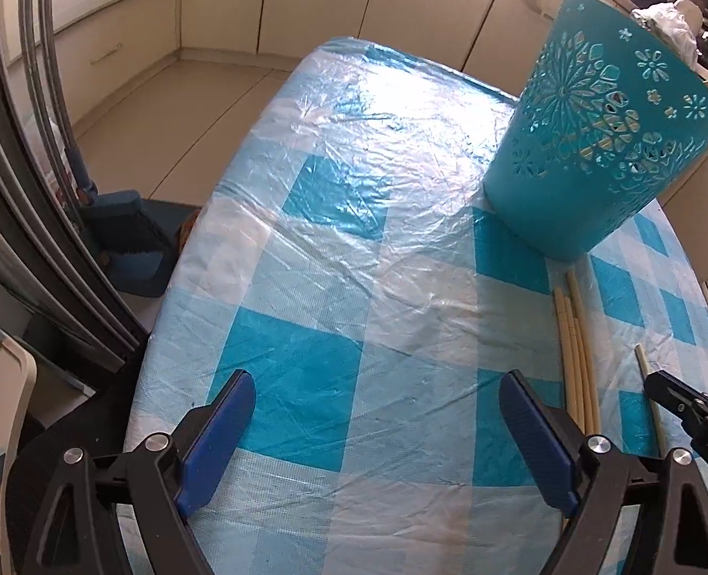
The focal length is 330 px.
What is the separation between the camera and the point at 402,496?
0.362 ft

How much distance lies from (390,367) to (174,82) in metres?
1.343

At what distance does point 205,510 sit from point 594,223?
24.4cm

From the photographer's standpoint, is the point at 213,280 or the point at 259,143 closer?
the point at 213,280

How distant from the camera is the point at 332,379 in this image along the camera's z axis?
131mm

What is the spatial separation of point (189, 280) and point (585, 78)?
0.214 m

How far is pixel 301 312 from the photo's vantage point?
144 mm

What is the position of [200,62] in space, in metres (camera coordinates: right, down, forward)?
(-0.656, -0.924, 1.048)

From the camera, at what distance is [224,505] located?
95 mm

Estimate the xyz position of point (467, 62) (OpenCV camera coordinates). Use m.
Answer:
(0.368, -0.753, 0.880)

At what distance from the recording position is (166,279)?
0.553 metres

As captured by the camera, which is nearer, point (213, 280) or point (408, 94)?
point (213, 280)

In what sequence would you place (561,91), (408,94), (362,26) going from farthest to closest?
(362,26), (408,94), (561,91)

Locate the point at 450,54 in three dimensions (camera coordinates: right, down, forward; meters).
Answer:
(0.307, -0.773, 0.875)

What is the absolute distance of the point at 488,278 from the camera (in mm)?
178

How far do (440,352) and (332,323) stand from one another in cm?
5.1

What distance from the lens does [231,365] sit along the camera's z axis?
124 millimetres

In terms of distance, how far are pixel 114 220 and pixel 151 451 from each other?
0.472m

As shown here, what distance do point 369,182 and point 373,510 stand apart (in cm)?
17.4

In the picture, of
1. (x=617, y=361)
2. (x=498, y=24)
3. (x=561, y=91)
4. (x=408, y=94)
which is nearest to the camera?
(x=561, y=91)

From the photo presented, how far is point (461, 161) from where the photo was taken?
0.232 m

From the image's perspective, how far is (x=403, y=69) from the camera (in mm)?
295

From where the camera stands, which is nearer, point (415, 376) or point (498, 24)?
point (415, 376)
